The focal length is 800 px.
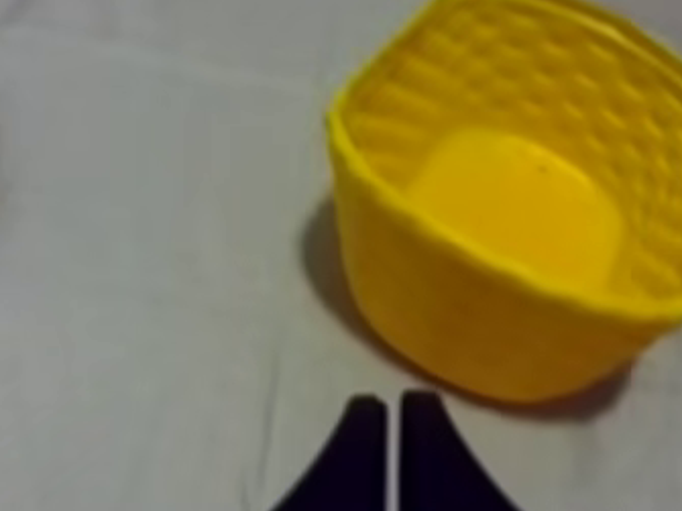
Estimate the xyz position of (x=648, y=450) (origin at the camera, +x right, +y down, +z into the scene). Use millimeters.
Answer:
(154, 101, 372)

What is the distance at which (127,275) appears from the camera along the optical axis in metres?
0.38

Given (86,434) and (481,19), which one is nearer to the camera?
(86,434)

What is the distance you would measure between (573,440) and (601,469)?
2.0cm

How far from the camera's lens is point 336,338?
381 millimetres

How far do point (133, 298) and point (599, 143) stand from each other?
28.7cm

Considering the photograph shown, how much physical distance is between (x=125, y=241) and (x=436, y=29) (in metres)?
0.20

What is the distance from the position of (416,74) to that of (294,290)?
0.427 ft

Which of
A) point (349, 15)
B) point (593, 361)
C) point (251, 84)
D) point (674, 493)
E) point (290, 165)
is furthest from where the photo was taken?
point (349, 15)

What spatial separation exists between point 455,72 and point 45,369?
0.903ft

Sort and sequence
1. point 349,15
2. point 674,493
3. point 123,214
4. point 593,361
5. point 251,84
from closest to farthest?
point 593,361 < point 674,493 < point 123,214 < point 251,84 < point 349,15

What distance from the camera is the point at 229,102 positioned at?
47.1cm

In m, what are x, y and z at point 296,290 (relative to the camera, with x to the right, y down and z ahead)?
(-0.022, 0.017, 0.395)

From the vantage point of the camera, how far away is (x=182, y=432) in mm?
336

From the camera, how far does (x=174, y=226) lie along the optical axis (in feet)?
1.33

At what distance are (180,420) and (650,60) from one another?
316mm

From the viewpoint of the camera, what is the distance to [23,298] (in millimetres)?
361

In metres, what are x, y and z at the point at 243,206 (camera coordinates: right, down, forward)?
(-0.052, -0.026, 0.422)

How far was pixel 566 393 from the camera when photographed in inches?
14.30

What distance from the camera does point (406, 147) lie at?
43.4cm

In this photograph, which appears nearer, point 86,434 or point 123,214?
point 86,434

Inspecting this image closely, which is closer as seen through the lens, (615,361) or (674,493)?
(615,361)

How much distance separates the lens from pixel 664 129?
42.9 cm
